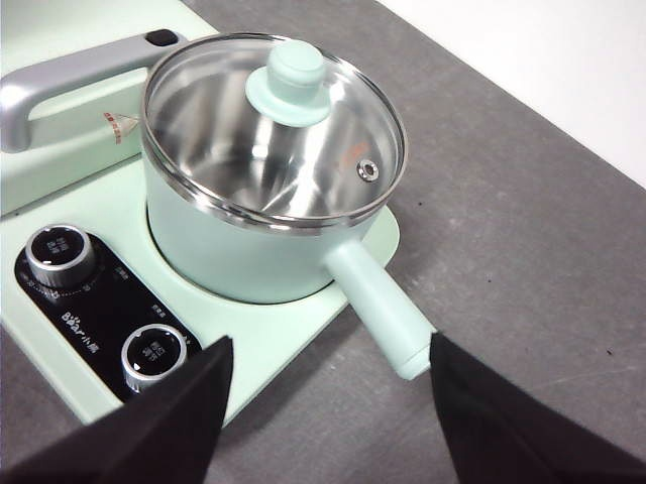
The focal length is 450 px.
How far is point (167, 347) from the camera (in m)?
0.246
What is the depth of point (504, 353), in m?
0.396
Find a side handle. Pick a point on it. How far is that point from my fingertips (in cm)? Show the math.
Where the fingertips would meet: at (334, 349), depth ≈ 12.3 cm
Side handle: at (394, 320), depth ≈ 24.3 cm
Forward = object depth − fingertip depth = 24.3 − 12.3 = 12.0 cm
Right of the fingertips ≈ 3.3 cm
Down from the fingertips ≈ 1.3 cm
Straight-line distance = √(forward² + right² + down²) = √(12.0² + 3.3² + 1.3²) = 12.5 cm
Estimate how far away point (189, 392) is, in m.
0.091
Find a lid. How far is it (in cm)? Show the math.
Location: (310, 175)
Opposite edges: (143, 112), (405, 153)
Span in pixels = √((405 − 143)² + (153 − 112)²) = 265 px
Actual span ≈ 15.3 cm
Depth = focal length × actual span / span in pixels = 450 × 15.3 / 265 = 26.0 cm
